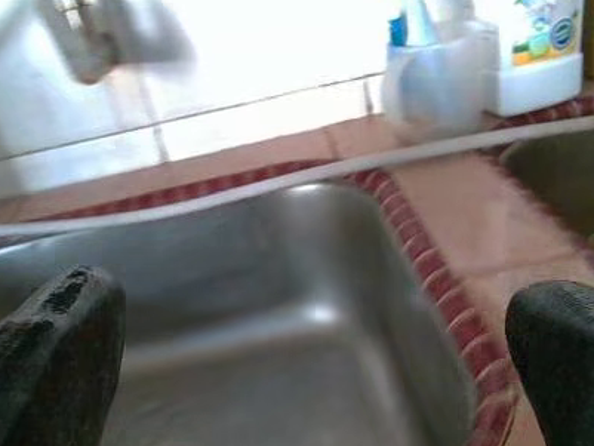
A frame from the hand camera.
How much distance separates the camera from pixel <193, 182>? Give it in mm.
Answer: The camera is 498 millimetres from pixel <193, 182>.
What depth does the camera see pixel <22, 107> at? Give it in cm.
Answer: Estimated at 51.5 centimetres.
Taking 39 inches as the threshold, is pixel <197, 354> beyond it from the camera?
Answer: No
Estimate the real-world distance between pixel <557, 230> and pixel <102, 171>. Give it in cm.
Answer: approx 39.2 centimetres
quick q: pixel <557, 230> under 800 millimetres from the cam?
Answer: Yes
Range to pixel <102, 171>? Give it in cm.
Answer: Pixel <102, 171> sits about 54.8 centimetres away.
